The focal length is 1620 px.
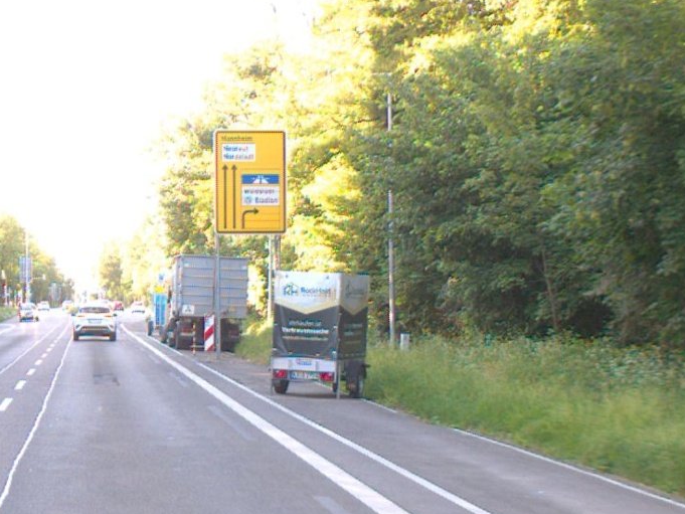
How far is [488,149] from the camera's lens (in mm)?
38709

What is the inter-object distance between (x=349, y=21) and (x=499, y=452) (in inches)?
1559

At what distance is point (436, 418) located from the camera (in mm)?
24610

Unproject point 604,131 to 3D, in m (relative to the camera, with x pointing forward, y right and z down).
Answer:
(29.22, 4.49, -2.07)

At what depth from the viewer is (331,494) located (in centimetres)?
1369

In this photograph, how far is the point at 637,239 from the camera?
29647 millimetres

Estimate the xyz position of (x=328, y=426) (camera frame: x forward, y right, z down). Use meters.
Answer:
(21.87, -0.19, 2.17)

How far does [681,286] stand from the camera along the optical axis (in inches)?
1177

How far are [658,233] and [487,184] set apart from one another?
484 inches

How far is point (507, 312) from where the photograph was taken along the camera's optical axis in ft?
140

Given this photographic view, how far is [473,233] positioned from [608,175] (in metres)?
15.0

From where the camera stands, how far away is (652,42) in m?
27.7

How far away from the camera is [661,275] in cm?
2986

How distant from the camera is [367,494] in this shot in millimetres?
13823

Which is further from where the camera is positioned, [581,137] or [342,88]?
[342,88]

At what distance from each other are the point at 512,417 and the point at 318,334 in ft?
27.0

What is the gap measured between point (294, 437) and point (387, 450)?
1.94 metres

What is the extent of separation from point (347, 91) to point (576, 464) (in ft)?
134

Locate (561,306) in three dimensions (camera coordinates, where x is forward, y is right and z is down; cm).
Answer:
(4140, 538, 118)
